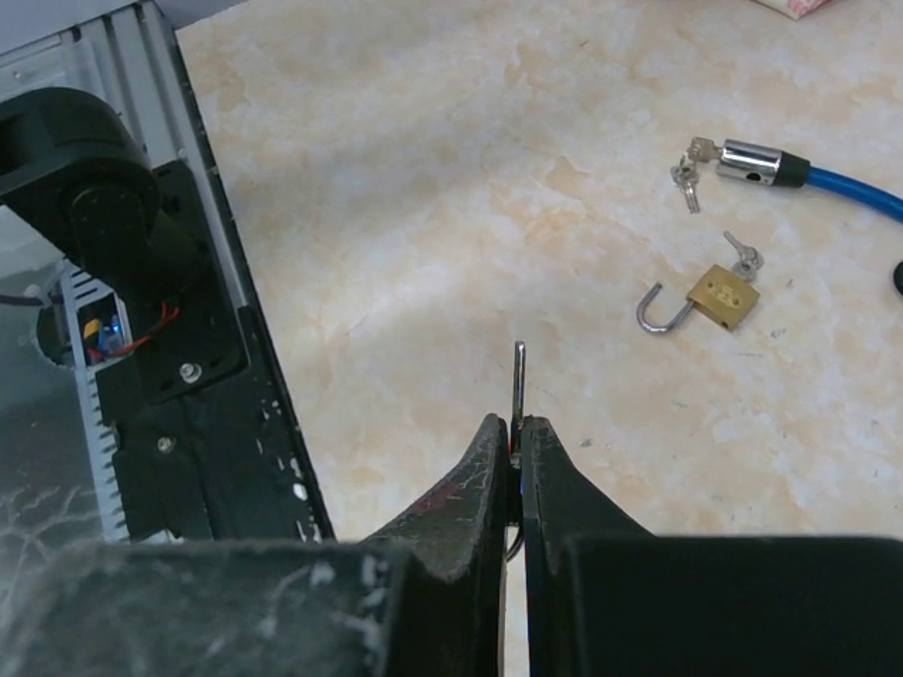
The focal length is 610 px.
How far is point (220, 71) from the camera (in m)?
0.53
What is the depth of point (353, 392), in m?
0.41
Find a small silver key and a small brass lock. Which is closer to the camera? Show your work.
Small silver key: pixel (686, 177), depth ≈ 44.6 cm
Small brass lock: pixel (724, 296), depth ≈ 40.1 cm
Depths: 40.1 < 44.6
Answer: small brass lock
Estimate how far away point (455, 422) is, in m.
0.40
